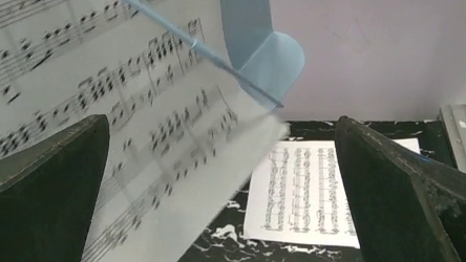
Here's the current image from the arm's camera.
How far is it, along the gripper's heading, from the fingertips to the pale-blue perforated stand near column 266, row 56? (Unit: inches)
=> Roughly 4.1 inches.
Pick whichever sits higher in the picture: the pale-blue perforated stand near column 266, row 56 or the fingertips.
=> The pale-blue perforated stand near column 266, row 56.
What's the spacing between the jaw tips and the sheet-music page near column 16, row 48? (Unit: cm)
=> Roughly 7.5 centimeters.
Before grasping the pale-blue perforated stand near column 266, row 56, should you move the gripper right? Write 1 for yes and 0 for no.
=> 1
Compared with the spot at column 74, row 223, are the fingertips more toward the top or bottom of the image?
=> Top.
